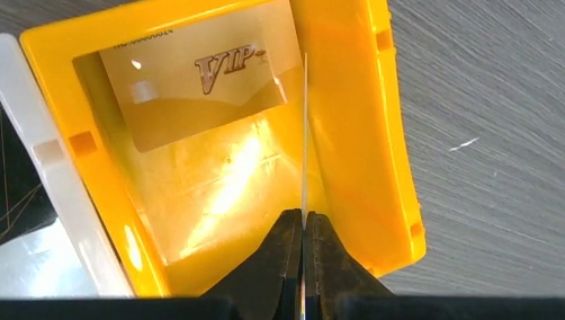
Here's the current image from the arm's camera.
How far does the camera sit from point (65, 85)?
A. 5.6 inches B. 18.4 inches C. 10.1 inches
A
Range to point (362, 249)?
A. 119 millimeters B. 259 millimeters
B
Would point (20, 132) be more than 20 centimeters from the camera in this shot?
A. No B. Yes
A
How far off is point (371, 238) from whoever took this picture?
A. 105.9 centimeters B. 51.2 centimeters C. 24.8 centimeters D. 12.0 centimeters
C
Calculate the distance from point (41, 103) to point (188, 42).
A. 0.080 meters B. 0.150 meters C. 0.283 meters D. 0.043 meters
A
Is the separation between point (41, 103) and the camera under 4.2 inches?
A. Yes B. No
B
